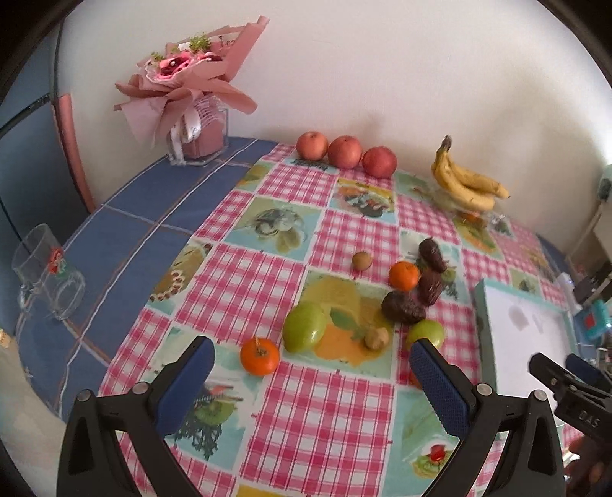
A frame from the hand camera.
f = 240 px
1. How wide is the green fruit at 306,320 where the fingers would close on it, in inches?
1.5 inches
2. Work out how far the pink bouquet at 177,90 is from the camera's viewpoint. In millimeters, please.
253 millimeters
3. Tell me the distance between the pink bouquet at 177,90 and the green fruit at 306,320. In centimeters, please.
40.2 centimeters
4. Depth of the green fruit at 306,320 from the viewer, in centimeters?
21.0 centimeters
